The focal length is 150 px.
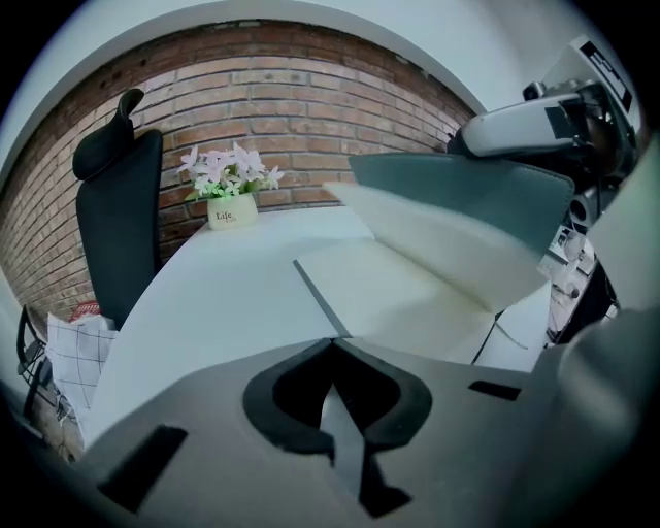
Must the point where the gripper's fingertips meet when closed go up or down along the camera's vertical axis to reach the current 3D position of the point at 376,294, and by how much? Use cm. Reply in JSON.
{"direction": "up", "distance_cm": 2.1}

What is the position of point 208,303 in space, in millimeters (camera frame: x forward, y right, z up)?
(140, -129, -43)

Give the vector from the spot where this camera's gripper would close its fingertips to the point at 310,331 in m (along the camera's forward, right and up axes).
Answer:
(0.013, -0.024, -0.003)

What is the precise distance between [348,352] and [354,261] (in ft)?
0.47

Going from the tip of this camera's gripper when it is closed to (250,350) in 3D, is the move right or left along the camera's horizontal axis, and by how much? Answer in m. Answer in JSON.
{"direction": "left", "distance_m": 0.070}

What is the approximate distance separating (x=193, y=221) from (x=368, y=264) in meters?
0.58

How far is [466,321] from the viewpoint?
0.406 ft

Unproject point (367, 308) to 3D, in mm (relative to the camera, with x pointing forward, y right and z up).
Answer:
(145, 37, -43)

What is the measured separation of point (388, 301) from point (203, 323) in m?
0.18

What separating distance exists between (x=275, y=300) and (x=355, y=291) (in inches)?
3.30

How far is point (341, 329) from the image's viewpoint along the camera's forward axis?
4.93 inches

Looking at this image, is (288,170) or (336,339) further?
(288,170)

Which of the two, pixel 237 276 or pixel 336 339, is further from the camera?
pixel 237 276

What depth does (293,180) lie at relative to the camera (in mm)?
491

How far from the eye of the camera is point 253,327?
12.2 cm

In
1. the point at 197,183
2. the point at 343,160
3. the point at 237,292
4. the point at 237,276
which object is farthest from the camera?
the point at 343,160

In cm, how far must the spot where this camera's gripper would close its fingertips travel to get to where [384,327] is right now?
4.3

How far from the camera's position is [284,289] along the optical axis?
16.6 cm

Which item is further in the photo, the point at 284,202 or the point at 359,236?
the point at 284,202

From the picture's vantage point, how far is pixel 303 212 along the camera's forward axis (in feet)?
1.51

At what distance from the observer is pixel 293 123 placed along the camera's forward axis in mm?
391

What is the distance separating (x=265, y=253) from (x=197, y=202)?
41.1cm

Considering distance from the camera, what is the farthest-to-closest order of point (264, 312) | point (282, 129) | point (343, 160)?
point (343, 160)
point (282, 129)
point (264, 312)

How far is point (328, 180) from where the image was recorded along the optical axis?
533 millimetres

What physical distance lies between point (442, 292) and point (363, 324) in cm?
11.2

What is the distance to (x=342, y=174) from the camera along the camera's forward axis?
0.54 m

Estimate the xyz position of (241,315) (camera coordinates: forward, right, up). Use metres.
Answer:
(0.132, -0.083, -0.048)
